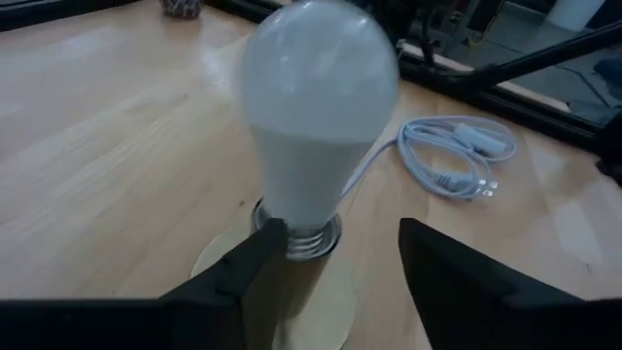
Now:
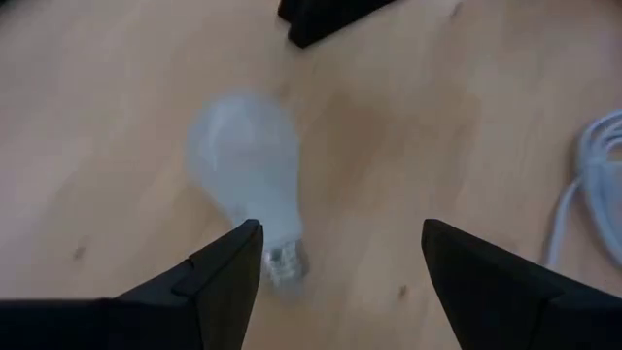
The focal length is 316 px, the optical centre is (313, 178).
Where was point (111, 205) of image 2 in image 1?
[21, 134]
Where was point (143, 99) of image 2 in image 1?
[72, 86]
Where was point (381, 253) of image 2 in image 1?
[226, 180]
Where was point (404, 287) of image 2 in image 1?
[239, 199]
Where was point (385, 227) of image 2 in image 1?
[233, 168]
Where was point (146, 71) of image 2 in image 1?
[80, 74]
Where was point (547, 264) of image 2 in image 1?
[349, 199]
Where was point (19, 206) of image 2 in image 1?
out of view
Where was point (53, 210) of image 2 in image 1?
out of view
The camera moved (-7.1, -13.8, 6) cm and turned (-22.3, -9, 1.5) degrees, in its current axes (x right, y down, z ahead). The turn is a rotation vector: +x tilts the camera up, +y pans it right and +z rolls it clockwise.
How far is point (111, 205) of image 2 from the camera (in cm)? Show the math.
Match in image 1: (21, 134)
Lens distortion: small
Corrected for the turn = (21, 134) rotated by (22.3, 9, -1.5) degrees = (70, 17)
Parallax in y = 17 - 205 = -188 px
Pixels from centre = 17 - 178 = -161 px
Depth = (focal length · move down - pixels from centre · move ahead) / parallax = (316 · (-13.8) - (-161) · 6) / (-188) = (-4360.8 - (-966)) / (-188) = -3394.8 / (-188) = 18.1 cm
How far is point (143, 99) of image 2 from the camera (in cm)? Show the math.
Match in image 1: (72, 86)
Lens distortion: small
Corrected for the turn = (72, 86) rotated by (22.3, 9, -1.5) degrees = (100, -45)
Parallax in y = -45 - 99 = -144 px
Pixels from centre = -45 - 178 = -223 px
Depth = (focal length · move down - pixels from centre · move ahead) / parallax = (316 · (-13.8) - (-223) · 6) / (-144) = (-4360.8 - (-1338)) / (-144) = -3022.8 / (-144) = 21.0 cm
